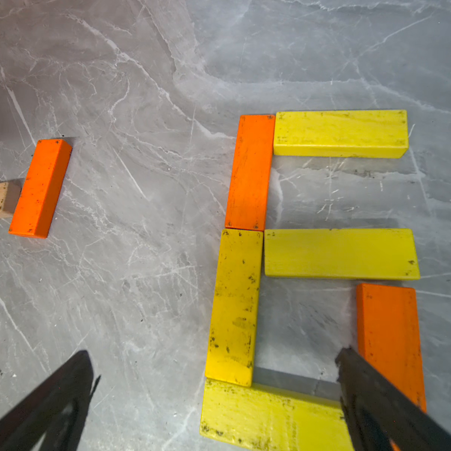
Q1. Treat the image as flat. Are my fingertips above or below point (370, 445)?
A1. above

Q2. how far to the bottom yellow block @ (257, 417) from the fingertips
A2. 3.1 inches

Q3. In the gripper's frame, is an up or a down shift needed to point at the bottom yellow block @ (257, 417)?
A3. down

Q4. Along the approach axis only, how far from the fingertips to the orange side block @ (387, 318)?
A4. 1.8 inches

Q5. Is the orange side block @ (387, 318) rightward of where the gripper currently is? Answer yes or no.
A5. yes

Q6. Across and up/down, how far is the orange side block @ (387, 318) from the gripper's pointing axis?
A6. right: 3.9 inches, then down: 1.0 inches

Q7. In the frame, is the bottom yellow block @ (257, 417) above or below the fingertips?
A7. below

